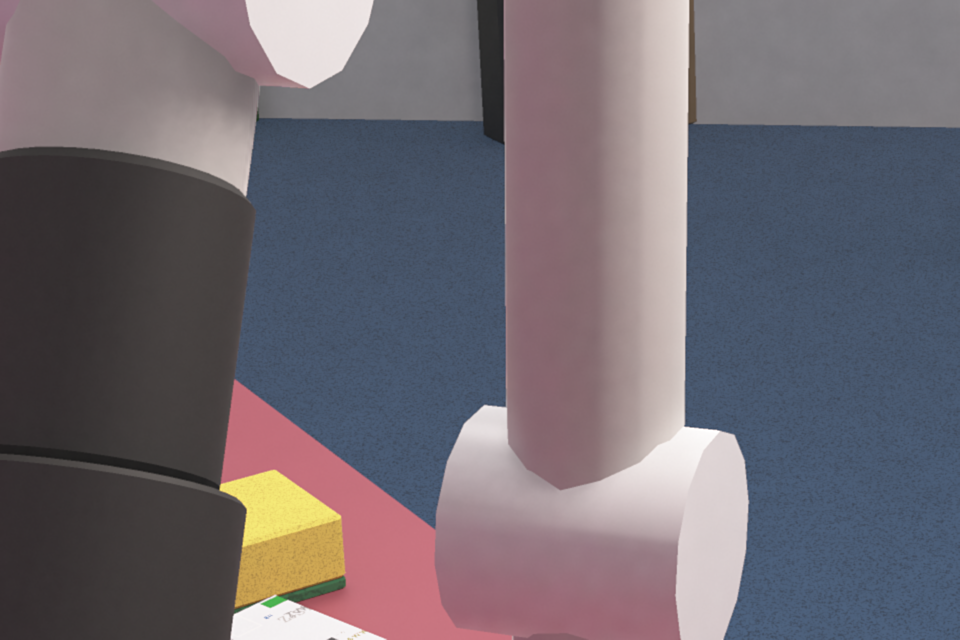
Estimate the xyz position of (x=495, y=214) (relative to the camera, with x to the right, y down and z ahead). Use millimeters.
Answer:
(23, -154, 3872)

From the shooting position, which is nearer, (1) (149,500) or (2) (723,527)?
(1) (149,500)

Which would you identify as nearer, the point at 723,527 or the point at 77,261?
the point at 77,261

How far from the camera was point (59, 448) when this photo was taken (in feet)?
1.966

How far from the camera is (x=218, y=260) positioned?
62.5cm

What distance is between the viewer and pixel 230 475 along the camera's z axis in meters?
1.476

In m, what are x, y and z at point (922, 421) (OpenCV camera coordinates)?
(0.510, 0.117, 3.060)

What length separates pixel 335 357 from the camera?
3.352 m

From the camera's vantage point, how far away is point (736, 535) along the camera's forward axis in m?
0.957

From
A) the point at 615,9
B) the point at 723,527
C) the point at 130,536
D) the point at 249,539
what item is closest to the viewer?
the point at 130,536

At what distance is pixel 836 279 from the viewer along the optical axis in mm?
3533

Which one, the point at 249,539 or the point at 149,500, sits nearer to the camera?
the point at 149,500

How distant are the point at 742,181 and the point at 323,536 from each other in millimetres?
2705

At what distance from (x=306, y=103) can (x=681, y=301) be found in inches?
138.68

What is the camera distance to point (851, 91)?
4190mm

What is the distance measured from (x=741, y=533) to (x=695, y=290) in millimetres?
2567

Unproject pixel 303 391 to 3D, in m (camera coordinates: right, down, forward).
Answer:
(-0.216, 0.087, 3.248)

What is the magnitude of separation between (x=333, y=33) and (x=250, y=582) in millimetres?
677

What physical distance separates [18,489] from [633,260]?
0.345m

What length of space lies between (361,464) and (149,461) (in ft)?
7.950

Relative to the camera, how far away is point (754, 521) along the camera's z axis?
9.271 feet

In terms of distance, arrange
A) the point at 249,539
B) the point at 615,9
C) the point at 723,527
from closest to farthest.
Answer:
the point at 615,9, the point at 723,527, the point at 249,539

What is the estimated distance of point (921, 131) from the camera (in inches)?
163.81
